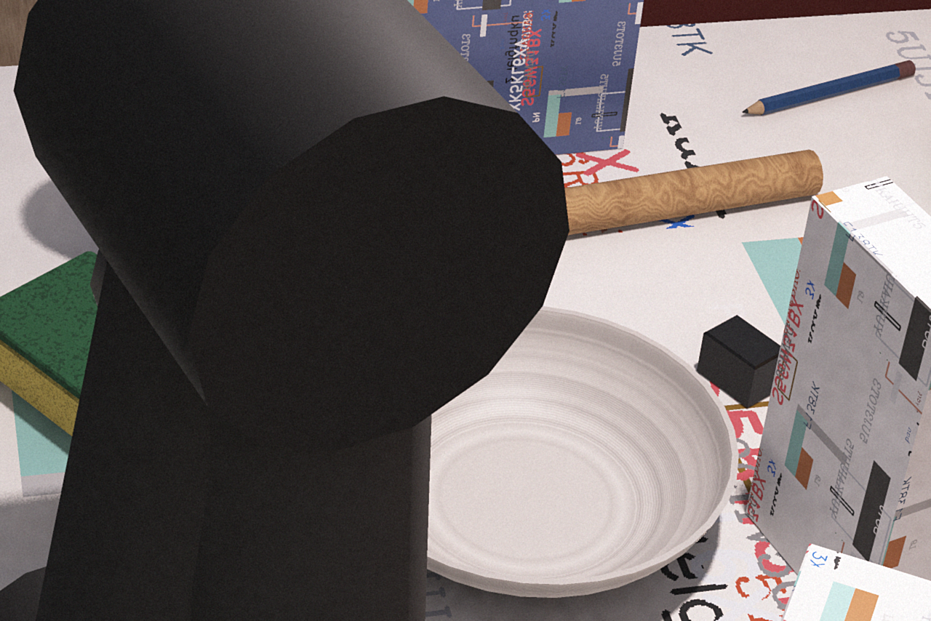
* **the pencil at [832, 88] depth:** 130.0 cm
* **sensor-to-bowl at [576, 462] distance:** 104.0 cm
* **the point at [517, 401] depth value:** 106.2 cm
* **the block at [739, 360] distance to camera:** 107.4 cm
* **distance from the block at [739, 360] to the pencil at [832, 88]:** 28.6 cm
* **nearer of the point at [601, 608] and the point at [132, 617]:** the point at [132, 617]
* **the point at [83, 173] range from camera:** 51.8 cm
